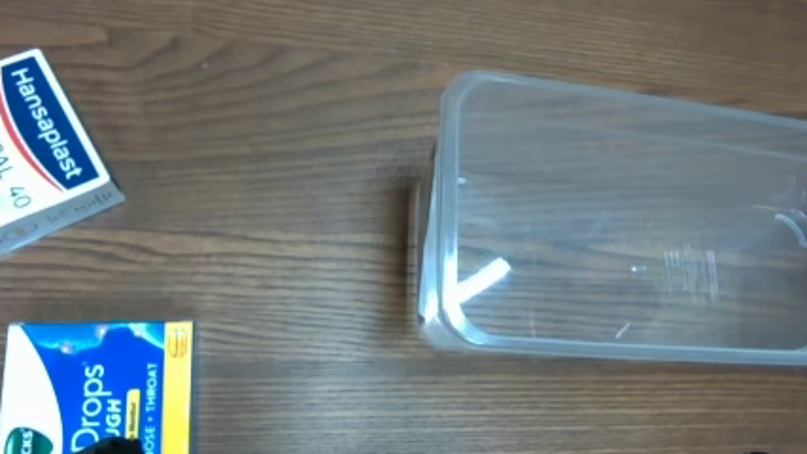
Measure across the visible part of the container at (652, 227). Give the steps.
Real size: about 13.2 cm
Opposite edges: (700, 360), (716, 107)
Apparent size = sqrt((716 - 700)^2 + (360 - 107)^2) = 254 px
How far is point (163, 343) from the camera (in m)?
0.29
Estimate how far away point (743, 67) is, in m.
0.47
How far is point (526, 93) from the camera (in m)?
0.30
